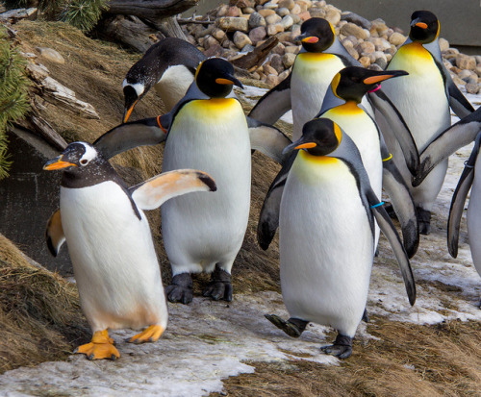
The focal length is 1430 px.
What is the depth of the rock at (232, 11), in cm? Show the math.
Edge pixels: (226, 11), (241, 11)
True size ≈ 21.8 cm
Apparent size = 241 − 226 = 15 px
Depth = focal length × true size / apparent size = 1430 × 21.8 / 15 = 2078.3 cm
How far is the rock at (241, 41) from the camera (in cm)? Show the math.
Edge pixels: (232, 41), (251, 41)
True size ≈ 25.0 cm
Apparent size = 251 − 232 = 19 px
Depth = focal length × true size / apparent size = 1430 × 25.0 / 19 = 1881.6 cm
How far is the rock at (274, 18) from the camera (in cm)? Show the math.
Edge pixels: (265, 22), (279, 16)
True size ≈ 21.2 cm
Apparent size = √((279 − 265)² + (22 − 16)²) = 15 px
Depth = focal length × true size / apparent size = 1430 × 21.2 / 15 = 2021.1 cm
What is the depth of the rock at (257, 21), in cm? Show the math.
Edge pixels: (248, 20), (265, 20)
True size ≈ 23.9 cm
Apparent size = 265 − 248 = 17 px
Depth = focal length × true size / apparent size = 1430 × 23.9 / 17 = 2010.4 cm
